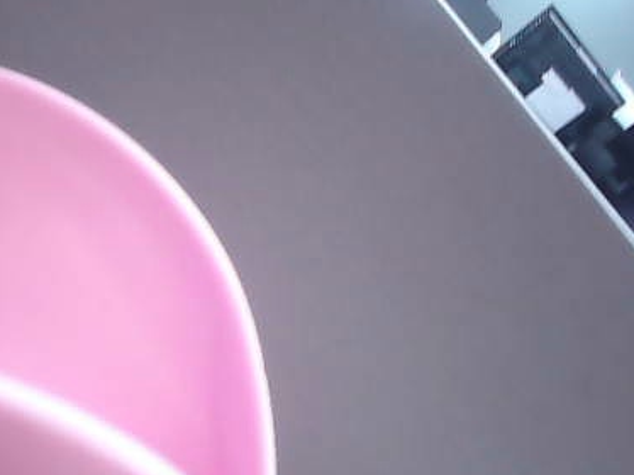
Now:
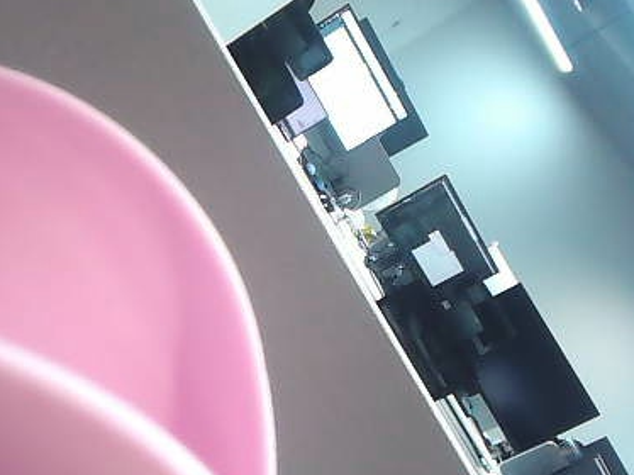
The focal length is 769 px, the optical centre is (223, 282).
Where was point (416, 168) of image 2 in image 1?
[517, 6]
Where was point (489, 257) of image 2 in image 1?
[612, 88]
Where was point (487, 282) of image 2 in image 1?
[616, 116]
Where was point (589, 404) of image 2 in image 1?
out of view
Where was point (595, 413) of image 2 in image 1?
out of view
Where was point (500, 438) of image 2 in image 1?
out of view
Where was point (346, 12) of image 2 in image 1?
out of view
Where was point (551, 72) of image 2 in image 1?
out of view
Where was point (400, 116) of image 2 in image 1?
out of view
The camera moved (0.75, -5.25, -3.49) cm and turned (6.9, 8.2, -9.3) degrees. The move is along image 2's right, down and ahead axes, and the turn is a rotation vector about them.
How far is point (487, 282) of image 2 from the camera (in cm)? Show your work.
In image 1: (616, 116)
Lens distortion: small
Without the rotation = (616, 116) rotated by (-6.9, -8.2, 9.3) degrees = (494, 270)
Parallax in y = 270 - 282 = -12 px
Pixels from centre = 270 - 282 = -12 px
Depth = (focal length * move down - pixels from centre * move ahead) / parallax = (769 * (-5.25) - (-12) * (-3.49)) / (-12) = (-4037.25 - 41.88) / (-12) = -4079.13 / (-12) = 339.9 cm
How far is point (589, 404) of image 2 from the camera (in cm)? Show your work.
In image 1: out of view, so can't triangulate
Depth ≈ 339.3 cm
